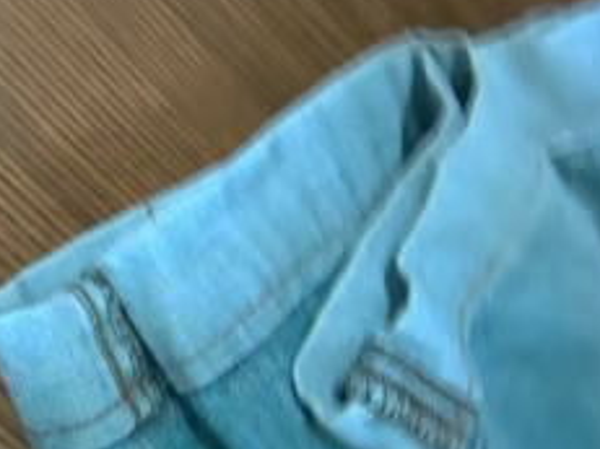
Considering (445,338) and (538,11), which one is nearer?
(445,338)

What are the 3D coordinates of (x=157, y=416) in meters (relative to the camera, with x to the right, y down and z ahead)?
(-0.029, 0.040, 0.172)

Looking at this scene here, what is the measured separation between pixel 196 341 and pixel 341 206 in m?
0.047

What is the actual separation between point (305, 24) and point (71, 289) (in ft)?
0.303

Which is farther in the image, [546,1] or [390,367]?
[546,1]

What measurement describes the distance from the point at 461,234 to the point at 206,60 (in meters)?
0.070

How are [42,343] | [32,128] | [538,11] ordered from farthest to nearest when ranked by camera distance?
[538,11] > [32,128] > [42,343]

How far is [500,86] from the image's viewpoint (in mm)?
219

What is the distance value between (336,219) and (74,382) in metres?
0.070

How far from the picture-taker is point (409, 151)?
0.674ft

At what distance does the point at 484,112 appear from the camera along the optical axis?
0.697ft

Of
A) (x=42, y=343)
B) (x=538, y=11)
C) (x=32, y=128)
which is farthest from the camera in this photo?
(x=538, y=11)

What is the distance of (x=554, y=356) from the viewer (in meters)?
0.228

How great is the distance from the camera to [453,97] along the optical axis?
0.685 ft

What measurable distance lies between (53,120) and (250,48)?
0.052 m

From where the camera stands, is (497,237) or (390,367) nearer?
(390,367)

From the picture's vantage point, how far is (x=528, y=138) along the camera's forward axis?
0.733 ft

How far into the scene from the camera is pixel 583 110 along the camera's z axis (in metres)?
0.229

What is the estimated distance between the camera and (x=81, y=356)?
16.0 centimetres

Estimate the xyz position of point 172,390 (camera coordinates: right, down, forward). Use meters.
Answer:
(-0.027, 0.035, 0.175)

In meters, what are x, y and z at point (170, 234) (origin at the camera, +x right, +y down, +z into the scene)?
(-0.027, 0.002, 0.172)

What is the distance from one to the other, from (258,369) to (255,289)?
0.017 meters

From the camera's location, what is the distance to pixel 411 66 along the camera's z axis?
0.208 m
